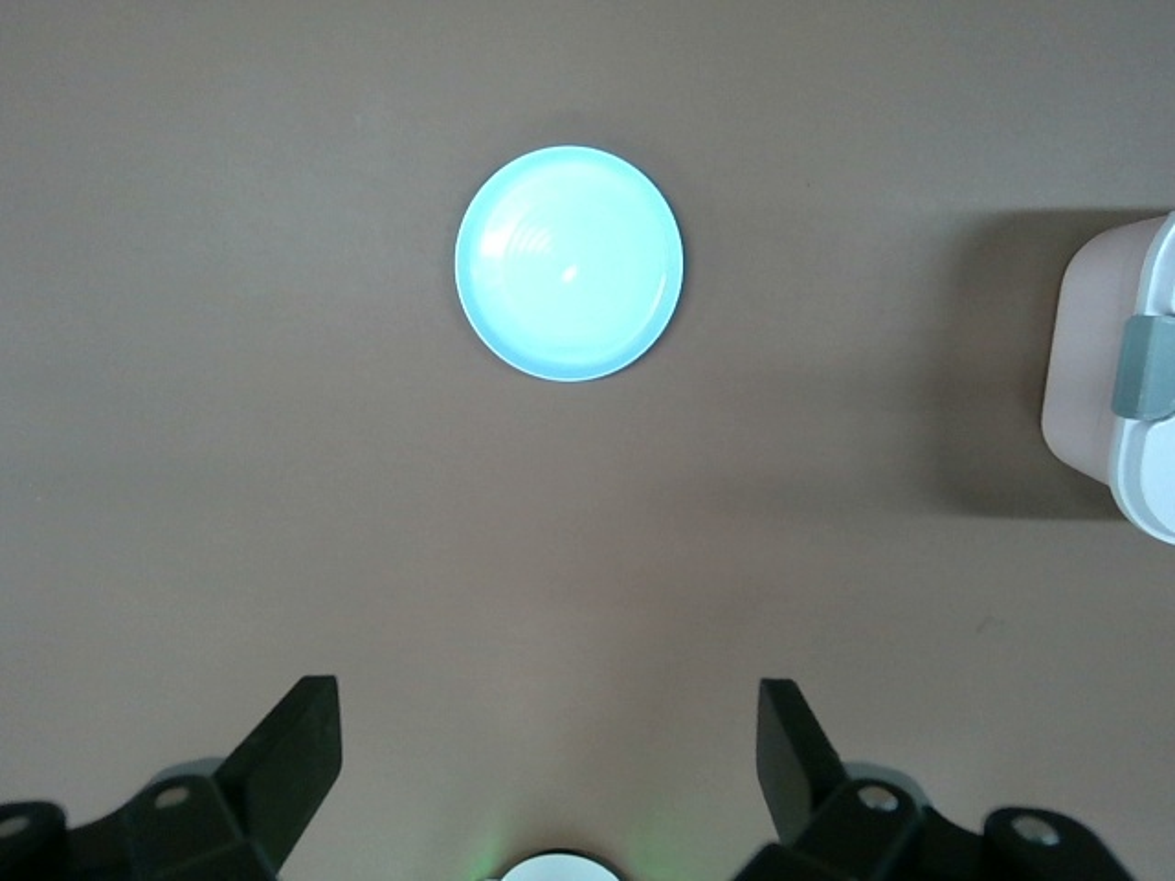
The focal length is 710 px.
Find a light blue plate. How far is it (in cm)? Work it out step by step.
Position in the image: (570, 239)
Edge pixels: (569, 147), (569, 380)
Span in the image = 380 - 147 = 233 px
Real span: about 18.5 cm
Depth = focal length * real span / span in the image = 710 * 18.5 / 233 = 56.4 cm
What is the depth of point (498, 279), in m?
0.589
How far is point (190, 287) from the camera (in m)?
0.610
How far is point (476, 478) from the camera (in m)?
0.635
